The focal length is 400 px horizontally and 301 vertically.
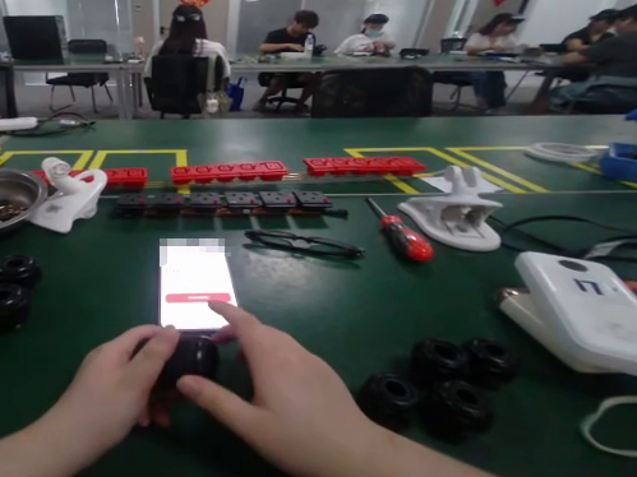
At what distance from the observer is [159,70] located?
2117 mm

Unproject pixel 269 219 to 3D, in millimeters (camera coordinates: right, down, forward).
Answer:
(-67, -35, 586)

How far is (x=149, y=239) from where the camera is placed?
0.488m

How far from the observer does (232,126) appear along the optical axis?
4.056m

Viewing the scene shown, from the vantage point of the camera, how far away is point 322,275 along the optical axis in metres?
0.493

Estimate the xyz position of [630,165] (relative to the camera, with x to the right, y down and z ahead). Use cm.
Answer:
(52.9, -19.1, 92.4)

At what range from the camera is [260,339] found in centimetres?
28.3

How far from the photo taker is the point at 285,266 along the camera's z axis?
1.625 ft

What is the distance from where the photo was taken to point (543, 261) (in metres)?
0.486

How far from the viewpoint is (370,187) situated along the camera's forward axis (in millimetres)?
772

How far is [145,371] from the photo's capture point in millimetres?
250
